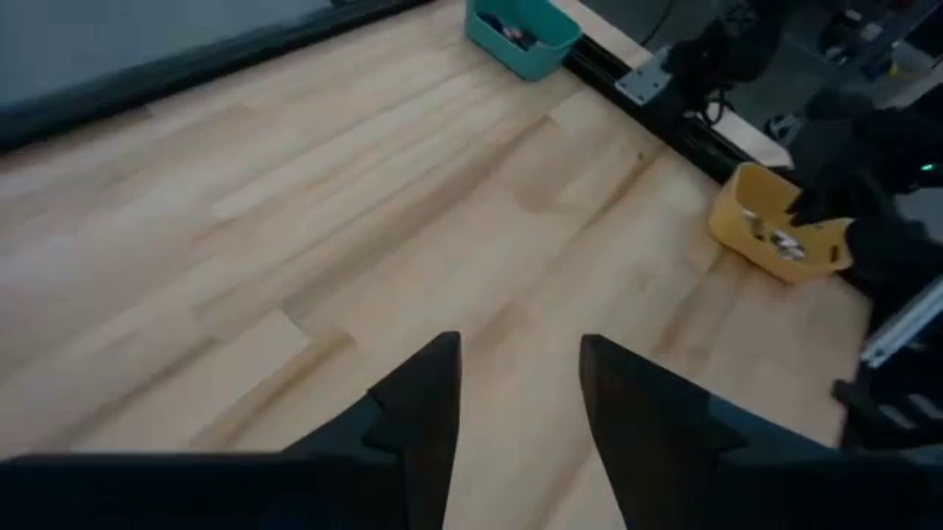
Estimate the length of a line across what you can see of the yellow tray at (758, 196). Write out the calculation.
True size ≈ 16.5 cm
Edges: (720, 191), (846, 267)
Apparent size = √((846 − 720)² + (267 − 191)²) = 147 px
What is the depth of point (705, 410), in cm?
6.8
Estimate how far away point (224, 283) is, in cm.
39.1
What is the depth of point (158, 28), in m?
0.50
